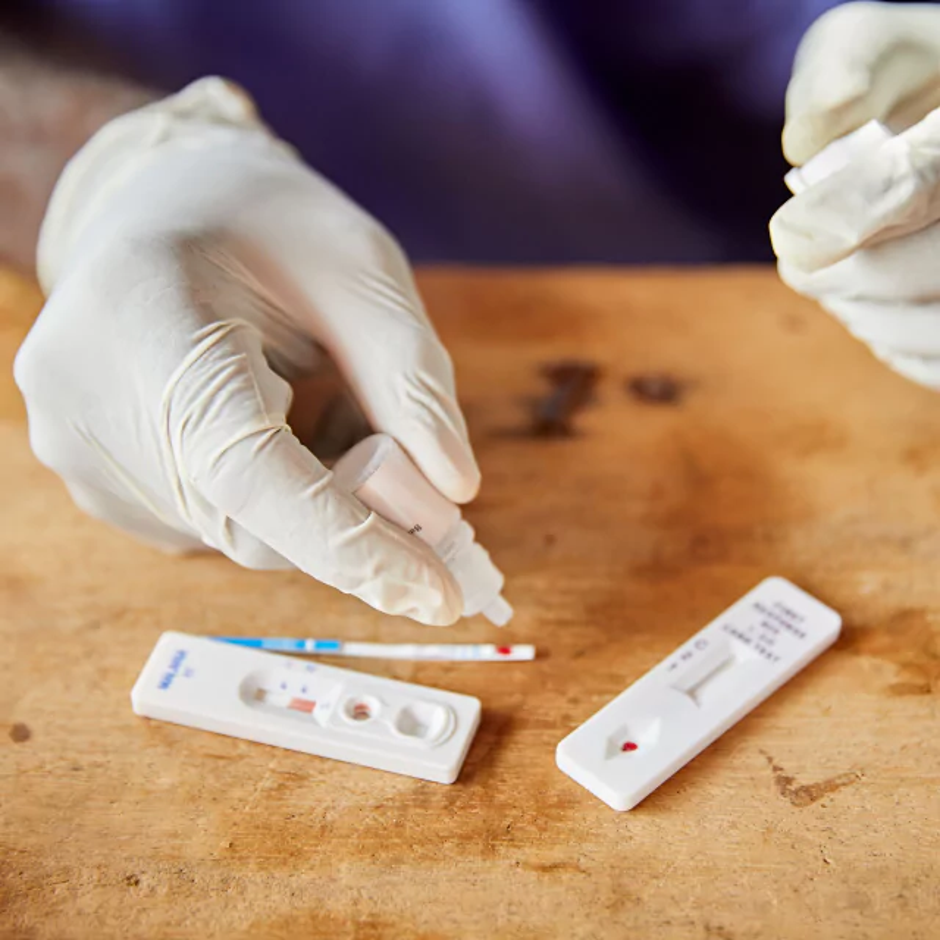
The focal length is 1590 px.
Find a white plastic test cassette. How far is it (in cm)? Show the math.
Position in the image: (307, 707)
Endpoints: (143, 671), (472, 739)
Apparent size = sqrt((472 - 143)^2 + (739 - 671)^2) = 336 px
Actual size ≈ 7.0 cm
Distance = focal length * actual size / apparent size = 1590 * 7.0 / 336 = 33.1 cm
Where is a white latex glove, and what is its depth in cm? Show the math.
Position in the image: (223, 351)
Endpoints: (100, 131), (422, 620)
Apparent size = sqrt((422 - 100)^2 + (620 - 131)^2) = 585 px
Actual size ≈ 12.6 cm
Distance = focal length * actual size / apparent size = 1590 * 12.6 / 585 = 34.2 cm
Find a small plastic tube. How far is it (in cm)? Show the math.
Position in the image: (423, 519)
Endpoints: (356, 445), (511, 617)
Apparent size = sqrt((511 - 356)^2 + (617 - 445)^2) = 232 px
Actual size ≈ 4.9 cm
Distance = focal length * actual size / apparent size = 1590 * 4.9 / 232 = 33.6 cm
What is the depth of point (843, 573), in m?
0.363
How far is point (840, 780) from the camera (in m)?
0.318
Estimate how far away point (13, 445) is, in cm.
40.5
